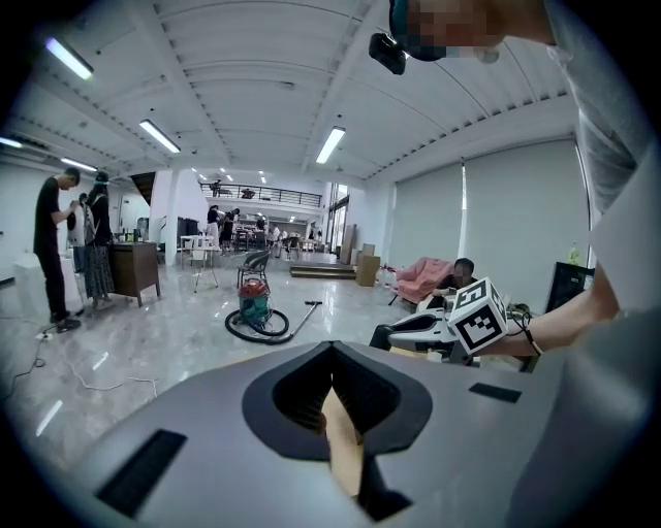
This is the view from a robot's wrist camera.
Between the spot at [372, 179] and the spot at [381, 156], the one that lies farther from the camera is the spot at [372, 179].
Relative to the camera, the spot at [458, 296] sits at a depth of 21 cm.
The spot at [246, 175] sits 436 cm from the camera.
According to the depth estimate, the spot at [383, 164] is 313 cm from the camera.
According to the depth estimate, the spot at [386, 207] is 342 cm from the camera.
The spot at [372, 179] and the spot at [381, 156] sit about 103 cm from each other.
